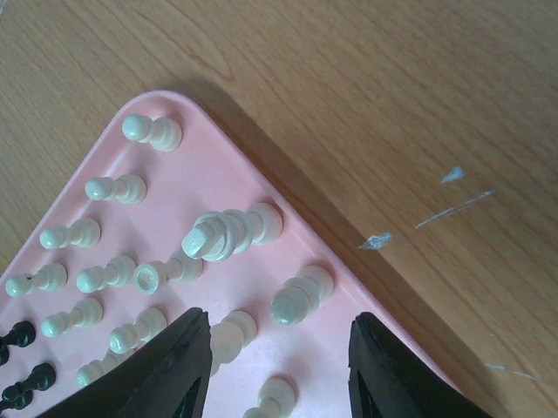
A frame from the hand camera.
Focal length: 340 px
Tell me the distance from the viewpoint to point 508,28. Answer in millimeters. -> 120 mm
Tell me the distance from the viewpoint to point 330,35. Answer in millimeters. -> 142 mm
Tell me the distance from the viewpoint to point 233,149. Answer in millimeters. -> 146 mm
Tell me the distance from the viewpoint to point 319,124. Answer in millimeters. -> 146 mm
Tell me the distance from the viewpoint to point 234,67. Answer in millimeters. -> 158 mm
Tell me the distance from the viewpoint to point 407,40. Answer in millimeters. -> 132 mm
